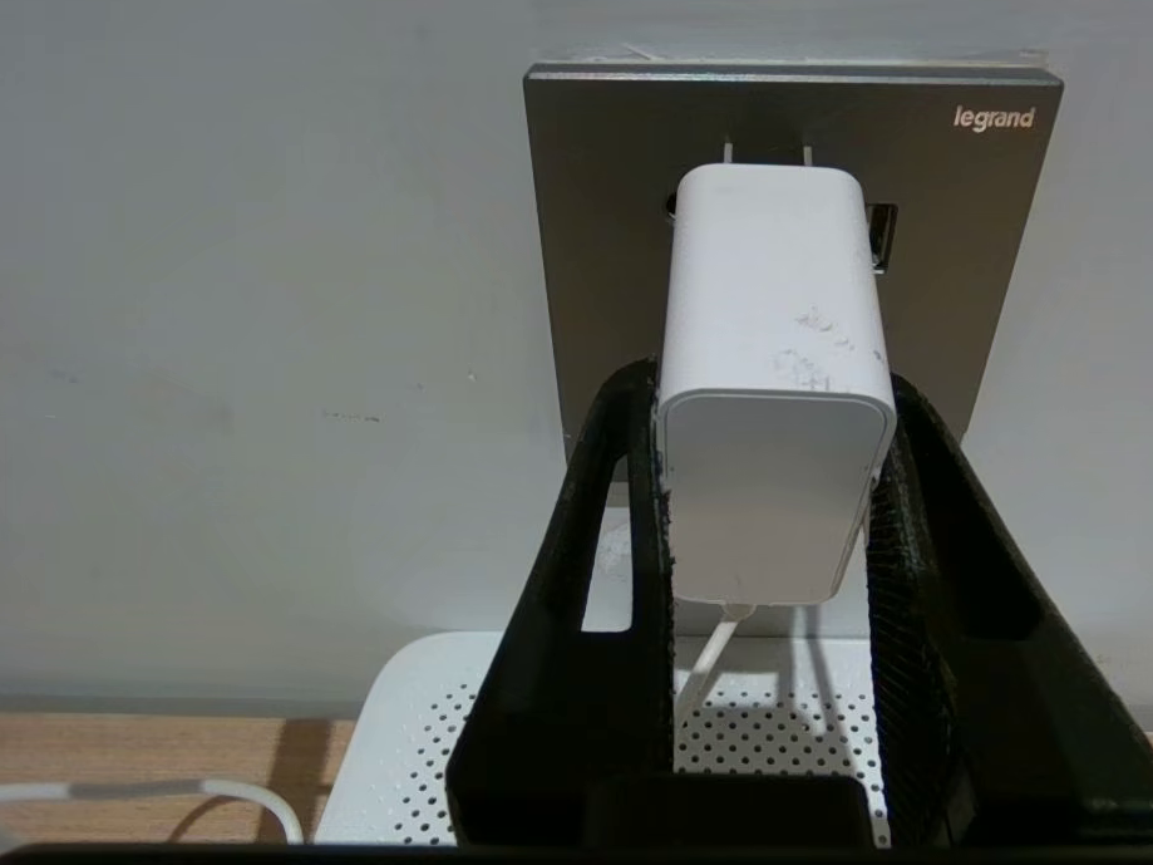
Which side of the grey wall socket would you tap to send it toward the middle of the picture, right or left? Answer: right
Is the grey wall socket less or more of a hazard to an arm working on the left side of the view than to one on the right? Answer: less
